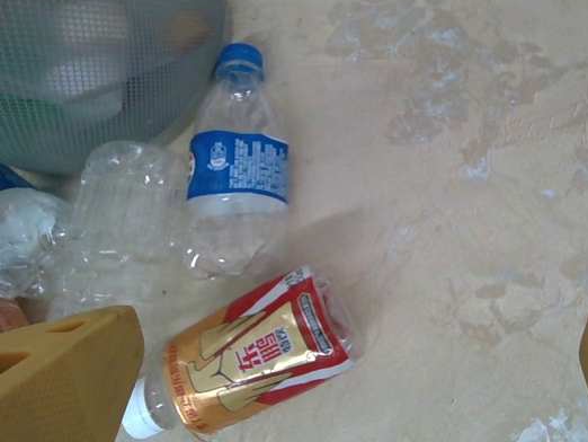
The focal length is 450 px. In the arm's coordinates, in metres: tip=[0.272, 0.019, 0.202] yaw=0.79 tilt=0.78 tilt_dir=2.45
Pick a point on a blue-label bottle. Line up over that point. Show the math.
Blue-label bottle: at (238, 171)
Spot straight below the gripper: (388, 317)
Gap right in the image ≈ -0.087 m
Gap up in the image ≈ 0.082 m
Image right, in the arm's axes = (cos(yaw), sin(yaw)) = (cos(0.79), sin(0.79)) = (0.704, 0.710)
Image up, in the arm's axes = (-sin(yaw), cos(yaw)) = (-0.710, 0.704)
Move = gap right * image right + gap up * image up = -0.087 * (0.704, 0.710) + 0.082 * (-0.710, 0.704) = (-0.119, -0.004) m
New position = tip + move = (0.272, 0.019) + (-0.119, -0.004) = (0.153, 0.015) m
Length of the move = sqrt((-0.119)^2 + (-0.004)^2) = 0.119 m
Lined up already (within 0.02 m)? 0.119 >= 0.02, so no
